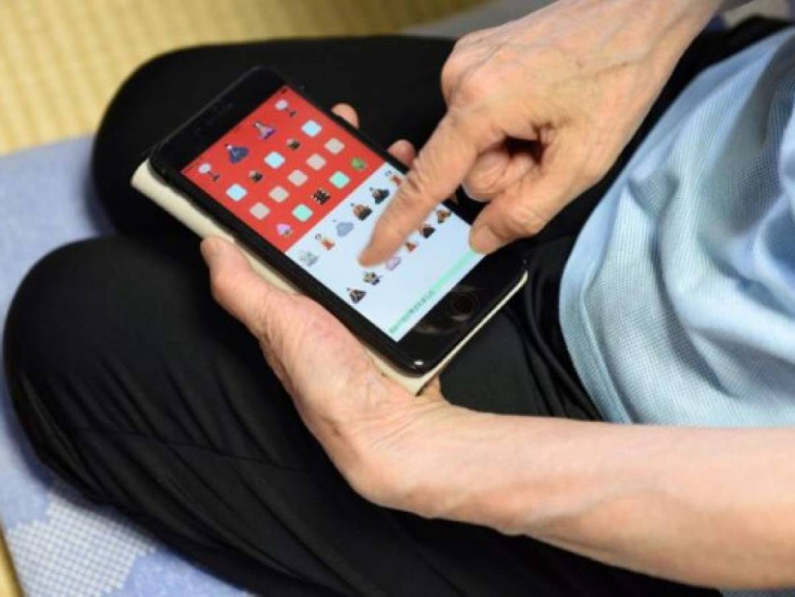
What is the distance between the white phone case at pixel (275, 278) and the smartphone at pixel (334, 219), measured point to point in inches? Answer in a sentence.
The direct distance between the white phone case at pixel (275, 278) and the smartphone at pixel (334, 219) works out to 1.4in.
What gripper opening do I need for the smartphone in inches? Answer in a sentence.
The smartphone is roughly 2.7in across.
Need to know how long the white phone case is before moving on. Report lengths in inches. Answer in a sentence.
At full length, the white phone case measures close to 6.1in.
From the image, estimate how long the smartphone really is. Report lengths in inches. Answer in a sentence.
In real life, the smartphone is about 5.9in long.
